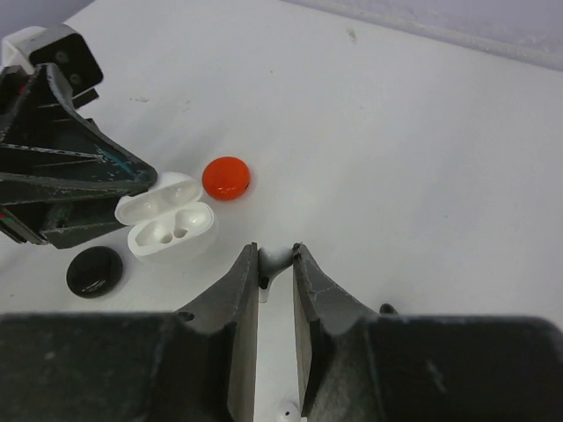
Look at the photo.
### Does the camera see the spot at [435, 273] from a shorter distance than the spot at [288, 91]?
Yep

### which of the spot at [190, 294] and the spot at [247, 13] does the camera see from farther away
spot at [247, 13]

### What depth would a depth sensor at the camera report for the spot at [409, 130]? Use mm.
370

### Of the spot at [308, 332] and the spot at [390, 31], which is a longer way from the camera?
spot at [390, 31]

### Give the 3D distance separating the spot at [190, 294] and the spot at [247, 13]. Use mm.
431

